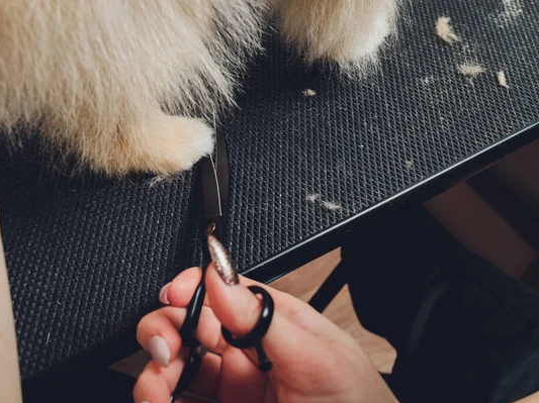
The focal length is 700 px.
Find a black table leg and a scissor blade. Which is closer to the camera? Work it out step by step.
Black table leg: at (331, 285), depth ≈ 65.4 cm
Scissor blade: at (210, 191), depth ≈ 46.3 cm
Compare the depths: 46.3 < 65.4
Answer: scissor blade
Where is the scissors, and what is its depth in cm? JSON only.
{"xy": [209, 227], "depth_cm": 43.6}
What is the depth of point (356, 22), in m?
0.491
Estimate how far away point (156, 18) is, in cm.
38.5
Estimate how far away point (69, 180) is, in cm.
48.4
